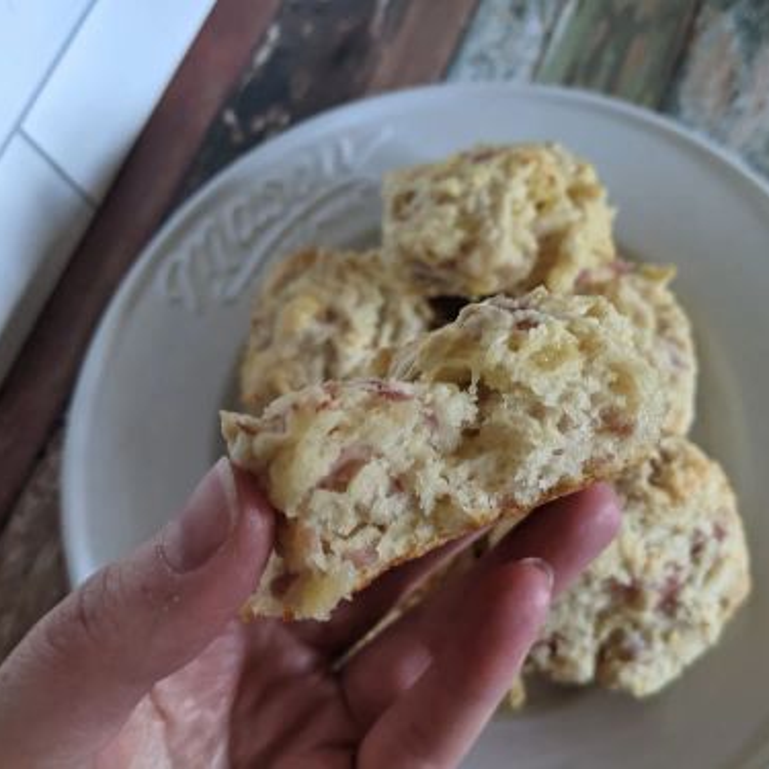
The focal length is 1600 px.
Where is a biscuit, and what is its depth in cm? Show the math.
Position in the image: (443, 441)
Opposite edges: (279, 519), (636, 351)
Apparent span = sqrt((636 - 279)^2 + (519 - 351)^2) = 395 px
Real span ≈ 6.0 cm
Depth = focal length * real span / apparent span = 1600 * 6.0 / 395 = 24.3 cm
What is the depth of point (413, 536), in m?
0.24
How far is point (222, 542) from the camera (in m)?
0.23
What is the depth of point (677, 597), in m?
0.31
